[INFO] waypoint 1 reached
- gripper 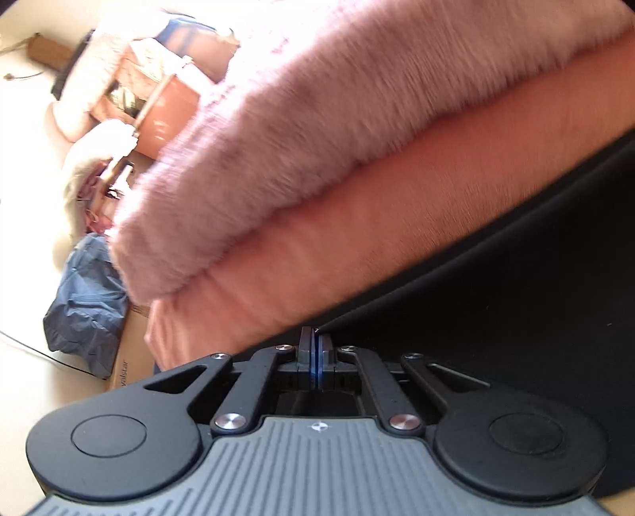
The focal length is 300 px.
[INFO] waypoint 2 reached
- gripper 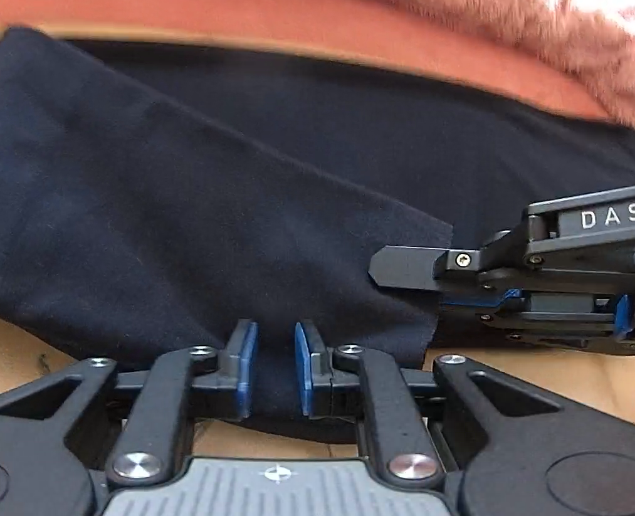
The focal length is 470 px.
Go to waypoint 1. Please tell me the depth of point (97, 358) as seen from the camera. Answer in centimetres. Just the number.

88.5

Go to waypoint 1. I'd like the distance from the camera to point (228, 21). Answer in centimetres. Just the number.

141.7

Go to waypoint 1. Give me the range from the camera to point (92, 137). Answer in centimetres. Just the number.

100.2

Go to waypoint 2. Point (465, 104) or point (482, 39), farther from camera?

point (482, 39)

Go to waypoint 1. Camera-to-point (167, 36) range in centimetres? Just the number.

131.9

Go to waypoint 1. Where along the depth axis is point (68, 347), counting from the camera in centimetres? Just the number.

81.4

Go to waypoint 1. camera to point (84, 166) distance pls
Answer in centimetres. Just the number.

98.0

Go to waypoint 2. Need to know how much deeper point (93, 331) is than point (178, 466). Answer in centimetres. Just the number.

9.3

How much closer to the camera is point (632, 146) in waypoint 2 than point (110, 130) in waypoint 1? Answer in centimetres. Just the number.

58.5

